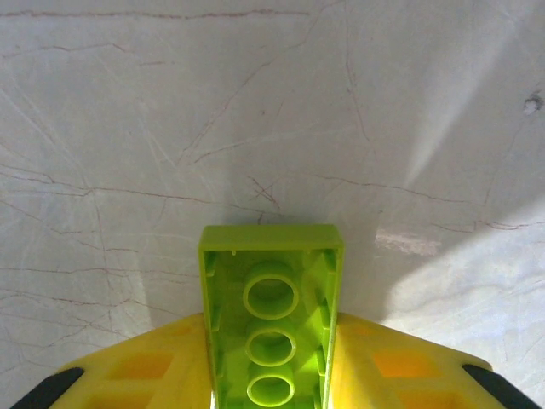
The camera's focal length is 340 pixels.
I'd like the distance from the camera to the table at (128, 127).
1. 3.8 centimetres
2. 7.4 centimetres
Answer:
2. 7.4 centimetres
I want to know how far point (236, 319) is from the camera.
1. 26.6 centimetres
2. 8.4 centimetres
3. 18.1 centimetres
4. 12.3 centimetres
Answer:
2. 8.4 centimetres
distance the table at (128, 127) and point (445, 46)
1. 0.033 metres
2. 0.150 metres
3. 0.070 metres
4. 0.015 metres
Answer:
3. 0.070 metres
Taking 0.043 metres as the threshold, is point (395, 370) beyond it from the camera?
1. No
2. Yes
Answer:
2. Yes
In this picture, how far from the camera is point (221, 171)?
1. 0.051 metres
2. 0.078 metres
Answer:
2. 0.078 metres
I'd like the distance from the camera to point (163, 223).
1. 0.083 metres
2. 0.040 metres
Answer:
1. 0.083 metres
